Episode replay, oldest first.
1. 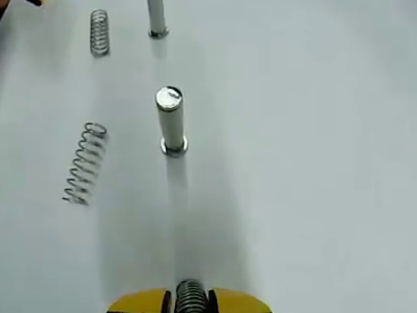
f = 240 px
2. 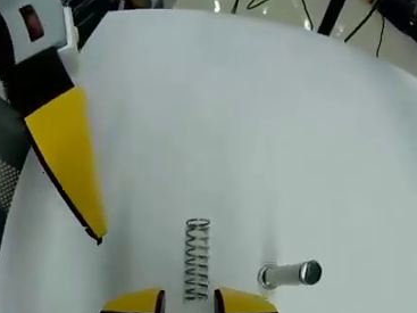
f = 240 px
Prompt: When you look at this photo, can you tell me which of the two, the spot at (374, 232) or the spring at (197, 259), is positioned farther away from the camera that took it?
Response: the spot at (374, 232)

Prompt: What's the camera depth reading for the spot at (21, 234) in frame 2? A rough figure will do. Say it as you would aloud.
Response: thirteen centimetres

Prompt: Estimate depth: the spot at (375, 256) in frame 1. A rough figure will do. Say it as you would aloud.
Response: fourteen centimetres

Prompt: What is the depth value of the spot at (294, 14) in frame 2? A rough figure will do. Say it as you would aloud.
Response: one hundred ninety-two centimetres

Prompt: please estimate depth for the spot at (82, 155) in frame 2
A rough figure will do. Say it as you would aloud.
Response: seven centimetres

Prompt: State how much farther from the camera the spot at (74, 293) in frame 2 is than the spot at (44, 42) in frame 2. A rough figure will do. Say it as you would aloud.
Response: five centimetres

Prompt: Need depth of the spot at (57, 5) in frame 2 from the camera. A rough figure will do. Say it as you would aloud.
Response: seven centimetres

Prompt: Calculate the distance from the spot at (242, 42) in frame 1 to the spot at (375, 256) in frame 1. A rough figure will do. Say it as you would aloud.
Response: twenty centimetres

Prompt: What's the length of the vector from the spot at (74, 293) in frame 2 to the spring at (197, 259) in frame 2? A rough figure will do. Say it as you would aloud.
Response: nine centimetres

